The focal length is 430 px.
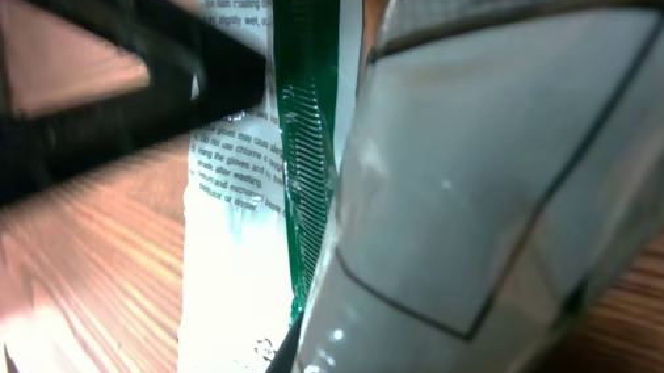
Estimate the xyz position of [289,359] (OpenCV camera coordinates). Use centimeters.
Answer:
(-0.7, 2.8, 7.0)

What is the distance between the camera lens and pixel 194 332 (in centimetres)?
16.4

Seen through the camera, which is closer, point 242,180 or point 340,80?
point 340,80

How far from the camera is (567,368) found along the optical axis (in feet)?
0.235

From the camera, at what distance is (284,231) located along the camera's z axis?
0.117 metres

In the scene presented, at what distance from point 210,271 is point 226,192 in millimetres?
32

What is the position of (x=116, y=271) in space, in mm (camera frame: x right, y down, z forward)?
(-113, 44, 222)

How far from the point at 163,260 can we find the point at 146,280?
0.083 ft

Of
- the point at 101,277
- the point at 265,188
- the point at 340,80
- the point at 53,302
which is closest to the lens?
the point at 340,80

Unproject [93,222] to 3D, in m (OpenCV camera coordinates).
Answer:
(-0.133, 0.020, 0.236)

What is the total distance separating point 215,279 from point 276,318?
3.0cm

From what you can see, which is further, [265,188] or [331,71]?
[265,188]

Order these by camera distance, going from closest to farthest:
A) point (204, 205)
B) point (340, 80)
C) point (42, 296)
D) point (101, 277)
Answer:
point (340, 80)
point (204, 205)
point (101, 277)
point (42, 296)

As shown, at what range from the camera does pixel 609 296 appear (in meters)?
0.066

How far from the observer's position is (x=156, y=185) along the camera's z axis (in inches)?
6.76

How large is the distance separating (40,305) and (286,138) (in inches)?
15.07

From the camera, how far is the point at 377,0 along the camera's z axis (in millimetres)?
85

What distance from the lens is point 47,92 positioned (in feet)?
0.862

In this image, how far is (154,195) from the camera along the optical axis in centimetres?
17.4

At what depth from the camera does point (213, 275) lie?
14.4 cm

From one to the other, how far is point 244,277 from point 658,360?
103mm

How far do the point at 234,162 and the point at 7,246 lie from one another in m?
0.470

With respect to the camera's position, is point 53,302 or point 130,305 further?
point 53,302
